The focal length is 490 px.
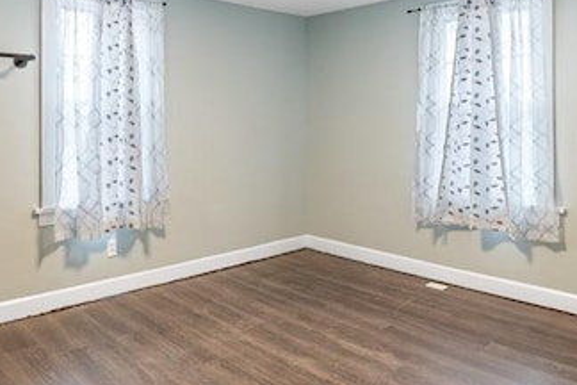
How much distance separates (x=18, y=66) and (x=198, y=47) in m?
1.51

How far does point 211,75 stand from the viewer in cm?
401

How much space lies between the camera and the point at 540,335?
3245mm

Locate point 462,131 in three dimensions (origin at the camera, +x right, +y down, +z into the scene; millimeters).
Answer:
(1275, -489, 3874)

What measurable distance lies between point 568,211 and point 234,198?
243 cm

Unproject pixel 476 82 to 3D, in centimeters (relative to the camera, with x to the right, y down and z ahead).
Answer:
(135, -83, 374)

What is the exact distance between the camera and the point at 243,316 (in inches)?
129

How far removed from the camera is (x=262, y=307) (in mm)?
3449

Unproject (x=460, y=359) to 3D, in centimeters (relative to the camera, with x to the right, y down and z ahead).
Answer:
(87, 85, 287)

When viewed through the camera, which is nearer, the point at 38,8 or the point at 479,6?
the point at 38,8

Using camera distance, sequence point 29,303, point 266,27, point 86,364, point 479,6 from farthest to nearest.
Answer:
point 266,27, point 479,6, point 29,303, point 86,364

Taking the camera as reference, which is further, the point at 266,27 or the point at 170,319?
the point at 266,27

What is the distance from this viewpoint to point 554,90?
11.5 ft

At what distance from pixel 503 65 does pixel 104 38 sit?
111 inches

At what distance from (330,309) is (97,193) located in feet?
5.77

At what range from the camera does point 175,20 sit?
3669 millimetres

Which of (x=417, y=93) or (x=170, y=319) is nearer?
(x=170, y=319)

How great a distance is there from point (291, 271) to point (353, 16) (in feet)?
7.72

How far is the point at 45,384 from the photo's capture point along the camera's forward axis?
231 cm

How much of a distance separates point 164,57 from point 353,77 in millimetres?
1782

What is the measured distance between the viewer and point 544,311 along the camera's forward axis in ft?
12.0

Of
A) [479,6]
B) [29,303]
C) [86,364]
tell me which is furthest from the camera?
[479,6]

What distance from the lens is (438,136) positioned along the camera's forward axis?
4014 mm
